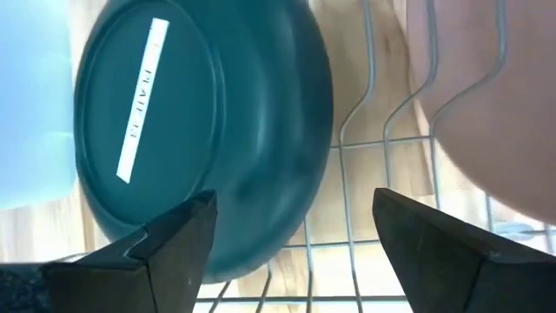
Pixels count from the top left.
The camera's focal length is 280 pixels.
**Question:** gripper to the dark teal plate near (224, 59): go left or go right?
**Answer:** left

**Question:** How far ahead of the fingertips, in the direction they point, is the dark teal plate? No need to be exact.
**Answer:** 3 centimetres

